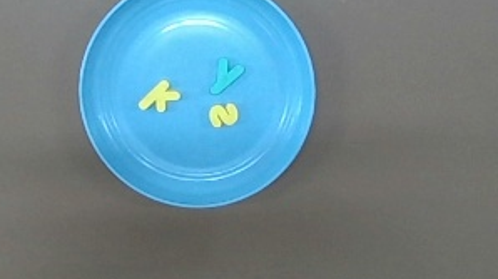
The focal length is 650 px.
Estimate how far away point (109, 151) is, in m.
0.553
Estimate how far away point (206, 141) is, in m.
0.561
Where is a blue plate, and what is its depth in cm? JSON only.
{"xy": [196, 76], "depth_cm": 55.8}
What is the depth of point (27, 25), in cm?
56.6
